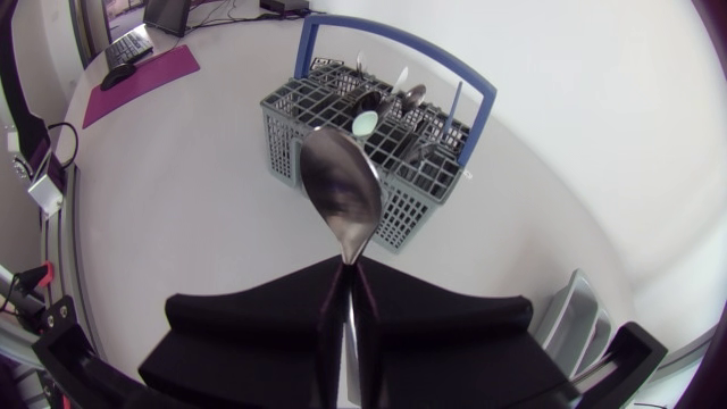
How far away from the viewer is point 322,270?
0.273 feet

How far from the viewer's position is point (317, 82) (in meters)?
0.295

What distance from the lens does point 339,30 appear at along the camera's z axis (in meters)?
0.763

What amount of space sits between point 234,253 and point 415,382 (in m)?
0.285

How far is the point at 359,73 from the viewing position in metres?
0.320

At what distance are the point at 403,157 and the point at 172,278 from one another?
0.969 feet

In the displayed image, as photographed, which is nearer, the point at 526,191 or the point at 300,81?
the point at 300,81

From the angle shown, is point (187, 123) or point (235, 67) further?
point (235, 67)

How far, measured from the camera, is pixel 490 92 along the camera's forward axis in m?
0.186

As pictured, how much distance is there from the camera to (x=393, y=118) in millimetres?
274

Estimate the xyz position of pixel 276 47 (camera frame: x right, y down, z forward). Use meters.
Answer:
(-0.211, -0.398, 0.611)

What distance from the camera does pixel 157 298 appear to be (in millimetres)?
218

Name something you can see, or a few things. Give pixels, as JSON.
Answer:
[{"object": "metal spoon", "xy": [340, 194]}]

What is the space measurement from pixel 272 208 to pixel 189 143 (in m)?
0.199

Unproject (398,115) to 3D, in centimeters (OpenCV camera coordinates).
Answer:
(5.1, -8.6, 28.2)

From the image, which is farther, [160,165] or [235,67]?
[235,67]

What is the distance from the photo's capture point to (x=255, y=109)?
0.434 meters

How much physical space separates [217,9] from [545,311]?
1.507 metres
